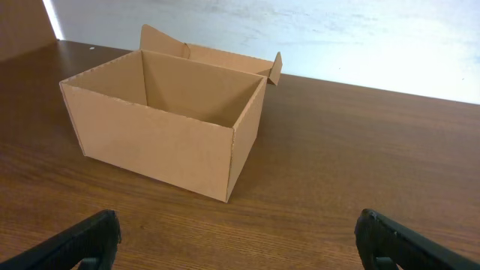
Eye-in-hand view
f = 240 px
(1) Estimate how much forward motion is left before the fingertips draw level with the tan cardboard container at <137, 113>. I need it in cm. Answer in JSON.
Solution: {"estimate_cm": 15.1}
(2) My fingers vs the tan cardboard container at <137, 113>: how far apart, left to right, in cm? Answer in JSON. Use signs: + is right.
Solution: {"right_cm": -9.9}
